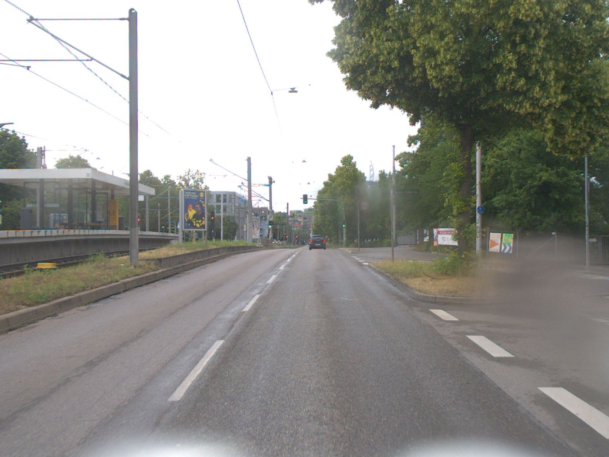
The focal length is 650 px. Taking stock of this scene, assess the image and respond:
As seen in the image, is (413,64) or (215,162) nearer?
(413,64)

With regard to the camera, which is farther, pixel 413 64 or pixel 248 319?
pixel 413 64

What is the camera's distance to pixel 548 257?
1347 inches

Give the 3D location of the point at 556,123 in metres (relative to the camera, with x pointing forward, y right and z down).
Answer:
(15.52, 6.06, -2.39)

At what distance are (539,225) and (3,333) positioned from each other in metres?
29.9

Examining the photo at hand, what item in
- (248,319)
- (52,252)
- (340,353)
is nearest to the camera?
(340,353)

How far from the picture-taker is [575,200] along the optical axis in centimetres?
3519

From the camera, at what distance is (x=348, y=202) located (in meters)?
79.5

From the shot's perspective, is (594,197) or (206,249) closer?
(206,249)

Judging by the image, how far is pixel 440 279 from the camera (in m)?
15.5

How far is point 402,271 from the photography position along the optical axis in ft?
64.9

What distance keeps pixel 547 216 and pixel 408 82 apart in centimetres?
2195

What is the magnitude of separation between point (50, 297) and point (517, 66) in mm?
10506

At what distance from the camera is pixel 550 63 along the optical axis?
46.6 feet

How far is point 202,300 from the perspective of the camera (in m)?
13.4

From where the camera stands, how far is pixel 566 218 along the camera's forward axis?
34.8m

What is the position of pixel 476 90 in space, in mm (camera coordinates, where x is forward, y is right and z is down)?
(15390, 4091, -3129)

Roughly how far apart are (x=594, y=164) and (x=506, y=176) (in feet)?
17.7

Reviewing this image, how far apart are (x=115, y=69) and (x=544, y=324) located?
14.7 meters

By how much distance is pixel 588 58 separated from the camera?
607 inches

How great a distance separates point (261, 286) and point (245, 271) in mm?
6015

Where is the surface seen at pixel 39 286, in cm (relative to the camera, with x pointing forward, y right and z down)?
(1174, -468, 98)

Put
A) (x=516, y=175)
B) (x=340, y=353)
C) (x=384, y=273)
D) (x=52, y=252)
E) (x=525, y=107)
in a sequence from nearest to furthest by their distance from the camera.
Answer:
(x=340, y=353) → (x=525, y=107) → (x=384, y=273) → (x=52, y=252) → (x=516, y=175)
